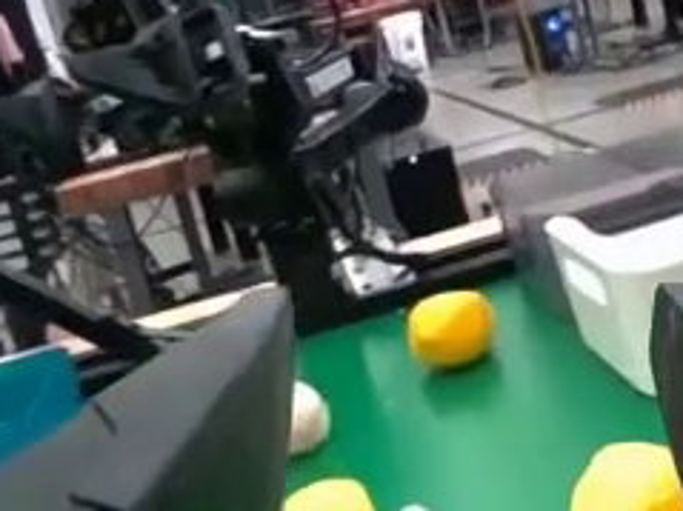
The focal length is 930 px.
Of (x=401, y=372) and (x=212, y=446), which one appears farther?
(x=401, y=372)

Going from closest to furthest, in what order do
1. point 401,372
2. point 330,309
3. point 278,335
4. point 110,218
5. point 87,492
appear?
point 87,492 → point 278,335 → point 401,372 → point 330,309 → point 110,218

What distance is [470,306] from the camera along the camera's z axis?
25.11 inches

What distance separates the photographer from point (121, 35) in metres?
0.617

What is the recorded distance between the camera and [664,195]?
2.513 ft

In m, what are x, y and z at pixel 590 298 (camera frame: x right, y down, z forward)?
(0.154, 0.026, 0.572)

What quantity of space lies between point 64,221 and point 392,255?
1692 millimetres

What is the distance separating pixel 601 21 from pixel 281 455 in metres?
5.112

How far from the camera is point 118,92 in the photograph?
584 millimetres

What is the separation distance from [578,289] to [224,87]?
263 mm

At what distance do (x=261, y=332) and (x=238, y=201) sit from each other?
65.8 centimetres

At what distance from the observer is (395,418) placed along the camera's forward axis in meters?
0.598

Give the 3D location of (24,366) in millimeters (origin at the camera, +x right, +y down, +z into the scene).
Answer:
(-239, 83, 720)

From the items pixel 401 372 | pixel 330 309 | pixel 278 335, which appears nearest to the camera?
pixel 278 335

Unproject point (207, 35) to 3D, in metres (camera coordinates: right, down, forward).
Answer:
(-0.088, -0.145, 0.604)

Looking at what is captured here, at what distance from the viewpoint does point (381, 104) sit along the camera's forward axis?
2.981ft

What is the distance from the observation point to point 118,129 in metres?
0.615

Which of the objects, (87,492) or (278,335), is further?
(278,335)

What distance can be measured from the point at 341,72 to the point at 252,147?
0.181 meters

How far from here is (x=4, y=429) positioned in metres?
0.609

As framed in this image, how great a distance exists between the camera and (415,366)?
66.1 centimetres

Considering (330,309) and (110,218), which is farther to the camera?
(110,218)

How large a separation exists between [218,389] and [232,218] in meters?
0.681
